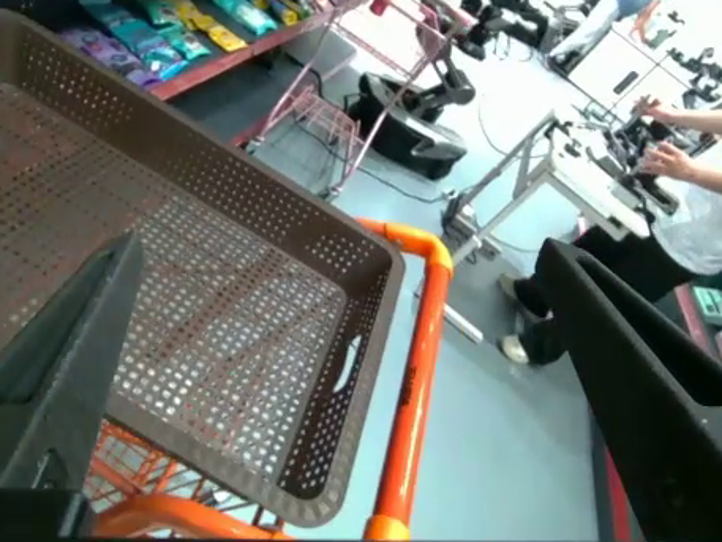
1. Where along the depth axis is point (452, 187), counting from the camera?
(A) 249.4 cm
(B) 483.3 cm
(A) 249.4 cm
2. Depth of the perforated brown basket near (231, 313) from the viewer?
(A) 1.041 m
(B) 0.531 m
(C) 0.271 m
(B) 0.531 m
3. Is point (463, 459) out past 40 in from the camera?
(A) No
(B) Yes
(B) Yes
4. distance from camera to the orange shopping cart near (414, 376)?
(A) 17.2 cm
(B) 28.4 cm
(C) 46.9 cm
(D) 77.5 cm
(C) 46.9 cm
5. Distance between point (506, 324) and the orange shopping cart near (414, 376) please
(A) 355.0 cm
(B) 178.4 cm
(B) 178.4 cm
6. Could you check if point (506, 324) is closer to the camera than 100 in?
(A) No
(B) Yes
(B) Yes
